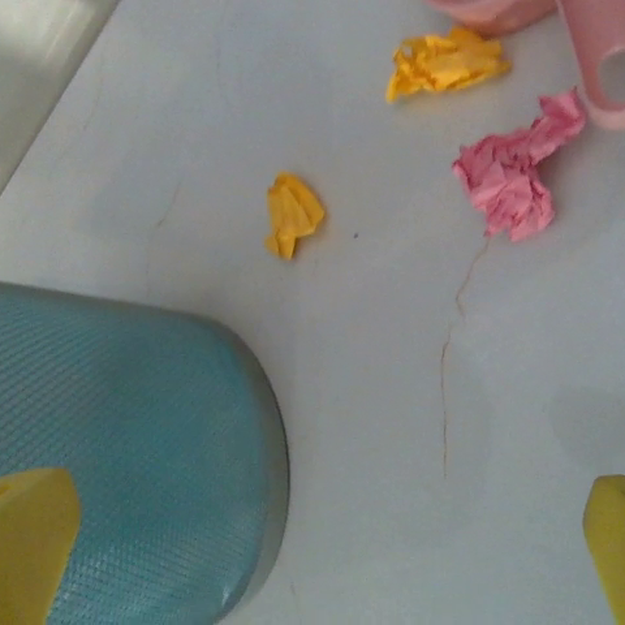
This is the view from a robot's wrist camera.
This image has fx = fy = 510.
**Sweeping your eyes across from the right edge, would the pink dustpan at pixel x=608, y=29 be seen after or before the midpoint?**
before

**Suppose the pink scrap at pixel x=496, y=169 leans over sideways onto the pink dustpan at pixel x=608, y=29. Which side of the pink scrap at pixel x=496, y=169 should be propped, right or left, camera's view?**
right

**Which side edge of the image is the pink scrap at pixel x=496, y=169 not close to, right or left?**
left

